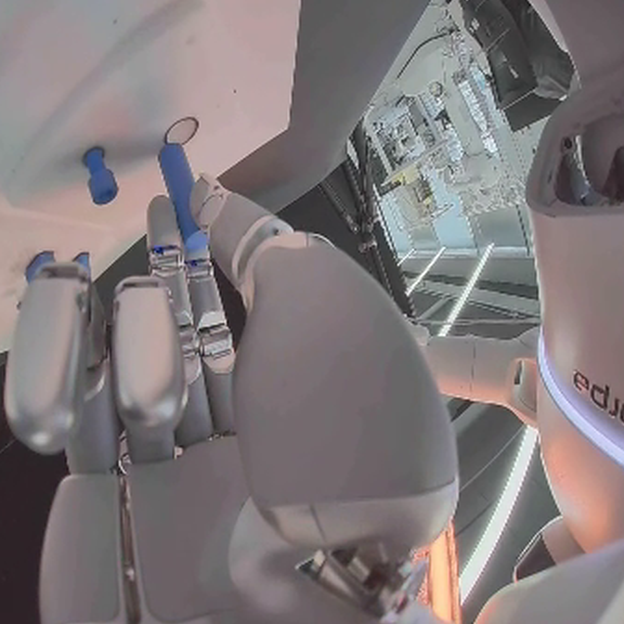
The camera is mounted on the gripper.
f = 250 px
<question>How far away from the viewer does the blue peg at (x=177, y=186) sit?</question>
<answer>114 mm or so.</answer>
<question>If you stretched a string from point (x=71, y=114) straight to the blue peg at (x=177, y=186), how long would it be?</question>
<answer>Around 63 mm, point to point.</answer>
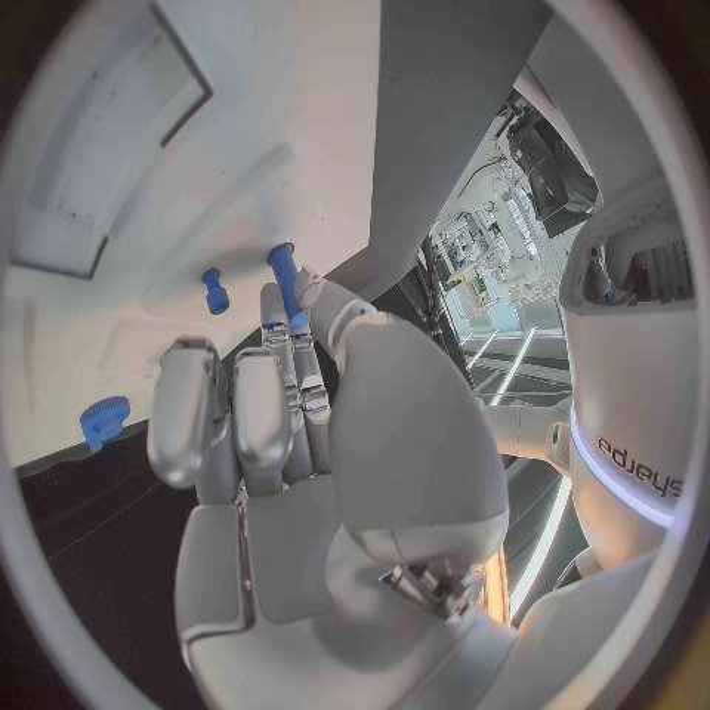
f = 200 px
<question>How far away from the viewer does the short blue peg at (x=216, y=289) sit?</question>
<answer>101 mm or so.</answer>
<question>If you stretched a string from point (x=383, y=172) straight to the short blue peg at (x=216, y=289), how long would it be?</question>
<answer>Around 137 mm, point to point.</answer>
